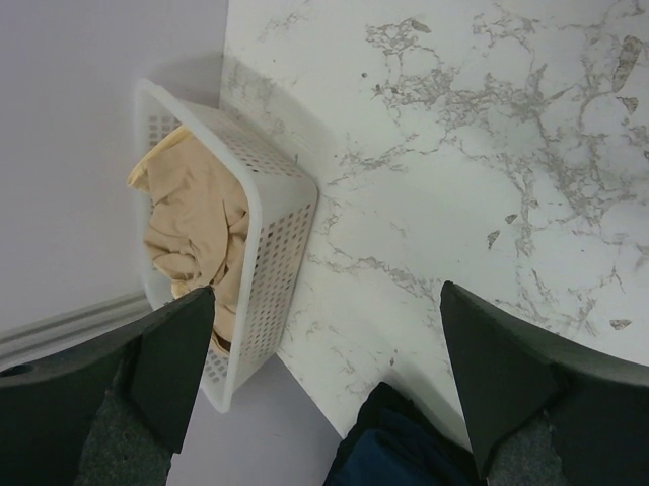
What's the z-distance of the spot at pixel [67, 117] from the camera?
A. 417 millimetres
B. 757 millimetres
A
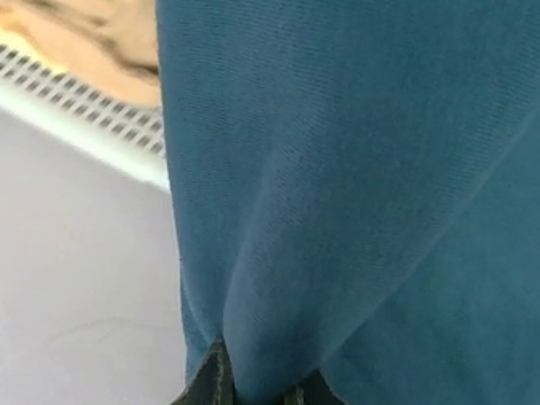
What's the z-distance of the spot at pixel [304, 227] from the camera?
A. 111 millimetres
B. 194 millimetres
A
